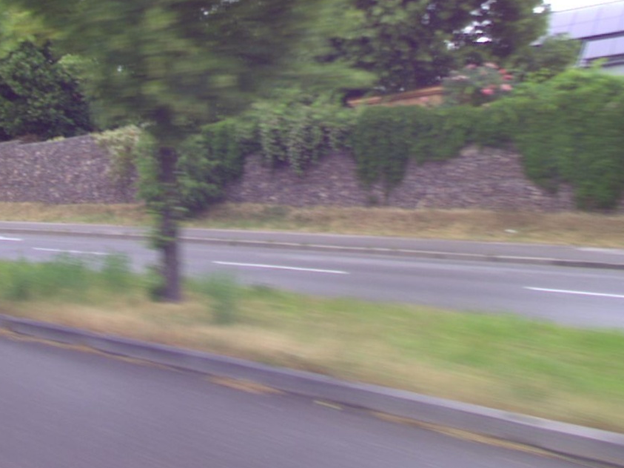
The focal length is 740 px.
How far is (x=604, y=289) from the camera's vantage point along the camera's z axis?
10.7 metres

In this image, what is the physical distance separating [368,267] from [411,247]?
3276mm

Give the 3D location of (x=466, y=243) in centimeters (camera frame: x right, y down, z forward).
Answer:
(360, 19, 1791)

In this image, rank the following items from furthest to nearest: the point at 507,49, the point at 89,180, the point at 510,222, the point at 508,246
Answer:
1. the point at 89,180
2. the point at 507,49
3. the point at 510,222
4. the point at 508,246

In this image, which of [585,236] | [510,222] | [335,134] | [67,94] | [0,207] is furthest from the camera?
[67,94]

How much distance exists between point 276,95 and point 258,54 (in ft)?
2.18

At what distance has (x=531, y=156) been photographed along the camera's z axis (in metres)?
20.0

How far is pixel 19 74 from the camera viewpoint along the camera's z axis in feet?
112

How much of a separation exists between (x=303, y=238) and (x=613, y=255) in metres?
7.69

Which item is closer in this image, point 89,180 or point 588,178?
point 588,178

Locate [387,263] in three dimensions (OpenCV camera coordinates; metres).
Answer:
(1.43, 0.53, 14.59)

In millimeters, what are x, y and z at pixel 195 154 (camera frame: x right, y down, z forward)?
(-4220, -2796, 26357)

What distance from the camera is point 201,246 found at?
18908 millimetres

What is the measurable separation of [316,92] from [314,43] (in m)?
0.79

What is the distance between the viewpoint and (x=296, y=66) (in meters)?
7.26

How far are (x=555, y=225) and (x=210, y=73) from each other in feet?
47.1

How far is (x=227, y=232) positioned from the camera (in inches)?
879

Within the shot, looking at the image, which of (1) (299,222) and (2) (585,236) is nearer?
(2) (585,236)

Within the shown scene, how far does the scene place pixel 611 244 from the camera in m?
17.4

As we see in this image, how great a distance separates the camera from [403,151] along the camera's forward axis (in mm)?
22190

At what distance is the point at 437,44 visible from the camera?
2255 centimetres

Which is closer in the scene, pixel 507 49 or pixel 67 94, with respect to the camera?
pixel 507 49

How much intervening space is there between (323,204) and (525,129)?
6797 millimetres
